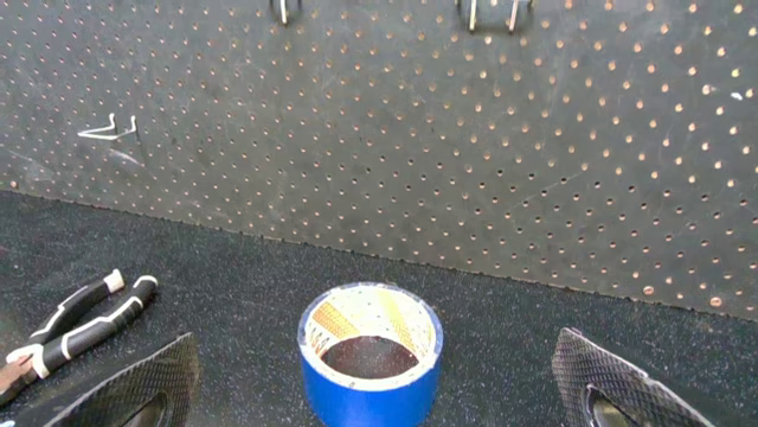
Input: Suppose the picture is reflected across a vertical line. Would the tape roll at (370, 355) then sit to the left or right of the pliers at (85, 338)?
Output: left
Input: Is the tape roll at (370, 355)'s pixel column index in the image higher than the pliers at (85, 338)'s?
Output: yes
